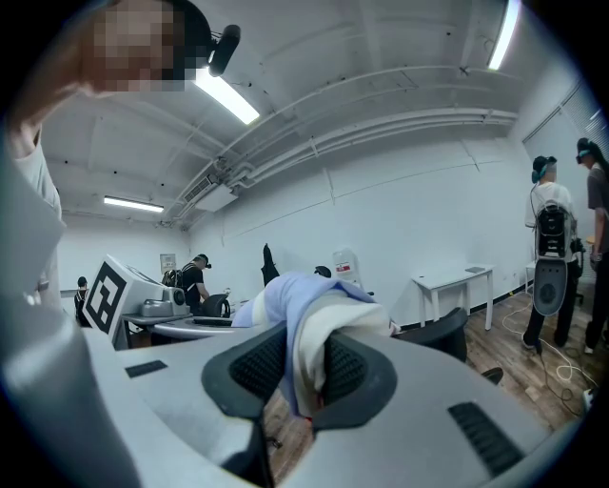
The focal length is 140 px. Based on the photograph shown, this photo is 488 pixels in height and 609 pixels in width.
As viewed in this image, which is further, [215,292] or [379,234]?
[215,292]

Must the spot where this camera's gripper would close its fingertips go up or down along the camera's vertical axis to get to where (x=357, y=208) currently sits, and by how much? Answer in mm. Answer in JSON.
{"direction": "up", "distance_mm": 623}

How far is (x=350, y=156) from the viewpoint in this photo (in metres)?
1.901

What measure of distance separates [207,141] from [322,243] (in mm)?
2448

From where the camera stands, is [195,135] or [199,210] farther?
[199,210]

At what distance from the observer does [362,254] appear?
183.2cm

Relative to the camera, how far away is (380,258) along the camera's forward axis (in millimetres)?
1741

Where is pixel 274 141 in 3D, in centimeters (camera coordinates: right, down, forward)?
(-45.2, -158.4, 178.0)

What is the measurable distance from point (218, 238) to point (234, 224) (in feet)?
2.048

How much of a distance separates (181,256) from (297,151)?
3.975 m

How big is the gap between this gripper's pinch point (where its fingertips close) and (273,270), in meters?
2.044

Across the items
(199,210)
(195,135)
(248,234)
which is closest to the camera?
(195,135)

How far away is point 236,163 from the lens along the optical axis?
6.783ft

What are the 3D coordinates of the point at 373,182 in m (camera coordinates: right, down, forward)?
(0.951, -0.935, 1.777)

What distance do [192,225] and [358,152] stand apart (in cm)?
443.9

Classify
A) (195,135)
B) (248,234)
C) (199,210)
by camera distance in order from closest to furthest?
(195,135) → (248,234) → (199,210)

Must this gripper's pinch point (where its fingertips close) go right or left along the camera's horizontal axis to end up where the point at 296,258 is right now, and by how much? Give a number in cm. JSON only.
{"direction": "left", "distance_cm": 13.2}

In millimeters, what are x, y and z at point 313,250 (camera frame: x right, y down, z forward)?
(121, 10, 2103)

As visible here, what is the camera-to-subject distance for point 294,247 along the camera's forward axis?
2.226 metres

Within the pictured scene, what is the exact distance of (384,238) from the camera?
1720 mm

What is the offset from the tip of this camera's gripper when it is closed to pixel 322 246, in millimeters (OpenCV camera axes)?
(250, -98, 1948)

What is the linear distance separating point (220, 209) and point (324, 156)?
254.8 cm

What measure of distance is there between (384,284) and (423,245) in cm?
71.8

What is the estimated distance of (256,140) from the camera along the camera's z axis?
1.944m

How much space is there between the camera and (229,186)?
2155 millimetres

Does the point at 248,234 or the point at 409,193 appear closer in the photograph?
the point at 409,193

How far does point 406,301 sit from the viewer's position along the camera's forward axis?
1.584 metres
